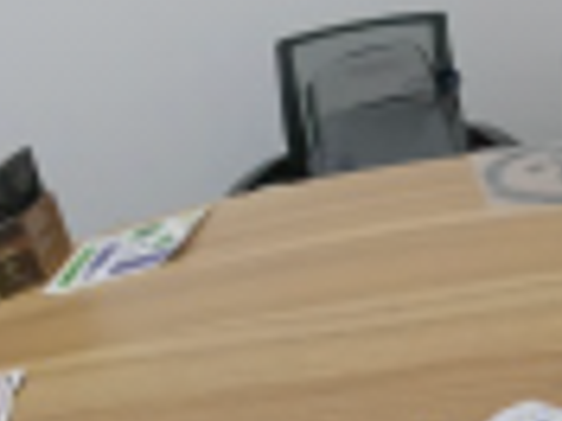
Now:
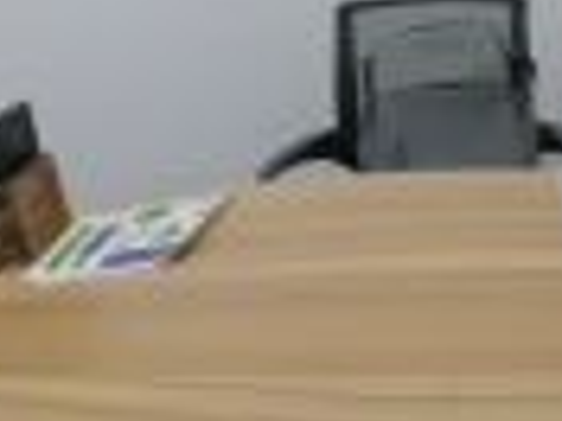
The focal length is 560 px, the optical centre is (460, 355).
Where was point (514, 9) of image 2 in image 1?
[436, 27]
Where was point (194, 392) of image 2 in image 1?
[206, 335]
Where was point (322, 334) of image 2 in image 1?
[297, 286]
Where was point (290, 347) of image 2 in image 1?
[274, 297]
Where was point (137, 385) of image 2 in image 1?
[160, 340]
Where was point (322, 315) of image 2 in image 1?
[295, 274]
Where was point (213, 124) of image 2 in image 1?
[173, 165]
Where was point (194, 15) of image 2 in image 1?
[145, 65]
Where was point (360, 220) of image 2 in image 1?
[317, 210]
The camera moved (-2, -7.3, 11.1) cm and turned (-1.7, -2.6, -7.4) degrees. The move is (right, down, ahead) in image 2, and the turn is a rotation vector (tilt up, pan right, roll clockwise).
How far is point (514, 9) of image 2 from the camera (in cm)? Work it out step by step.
Same point in image 1: (436, 27)
Lens distortion: too large to triangulate
Depth ≈ 104.6 cm
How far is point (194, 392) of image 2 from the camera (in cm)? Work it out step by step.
Same point in image 1: (206, 335)
Lens distortion: too large to triangulate
Depth ≈ 29.9 cm
